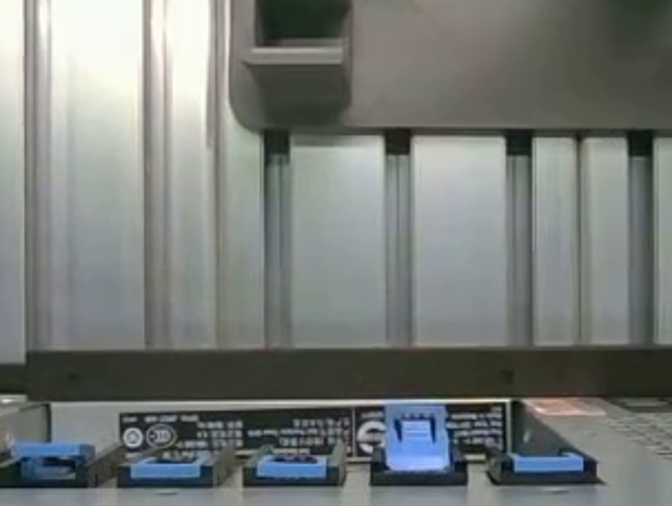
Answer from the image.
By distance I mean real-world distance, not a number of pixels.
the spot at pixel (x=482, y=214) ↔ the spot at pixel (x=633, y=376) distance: 7.1 centimeters
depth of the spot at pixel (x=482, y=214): 28.7 centimeters
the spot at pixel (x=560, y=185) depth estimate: 28.6 centimeters
